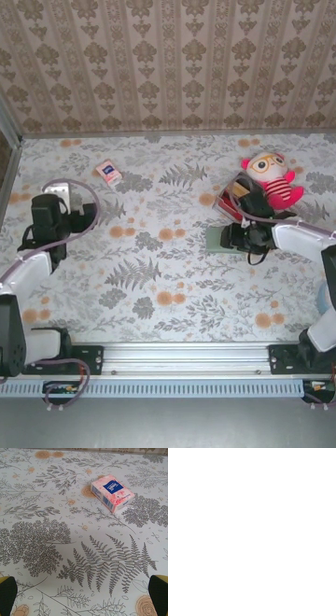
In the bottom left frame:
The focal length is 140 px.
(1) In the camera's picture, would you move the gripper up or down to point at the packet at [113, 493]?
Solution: up
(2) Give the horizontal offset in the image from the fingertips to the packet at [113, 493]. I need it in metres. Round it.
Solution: right: 0.06 m
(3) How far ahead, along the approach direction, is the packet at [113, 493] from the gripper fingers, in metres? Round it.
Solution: 0.20 m
